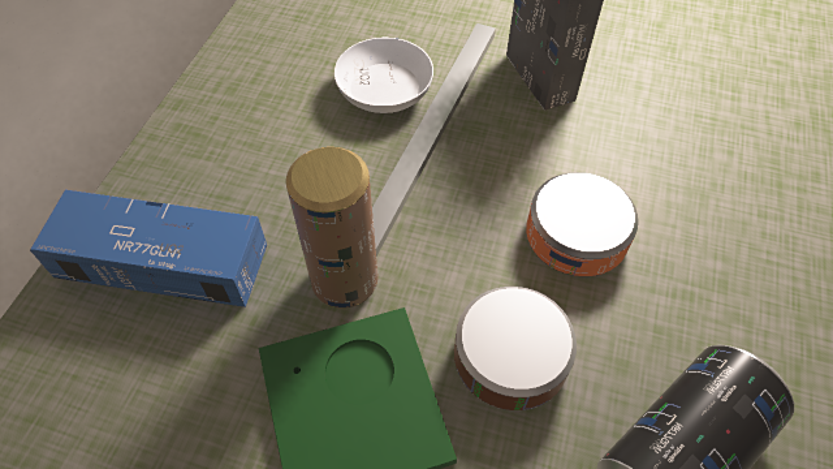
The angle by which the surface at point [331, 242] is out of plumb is 0°.
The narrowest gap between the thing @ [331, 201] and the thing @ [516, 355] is 3 inches.
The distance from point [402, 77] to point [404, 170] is 5 inches.
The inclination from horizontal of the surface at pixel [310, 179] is 0°.
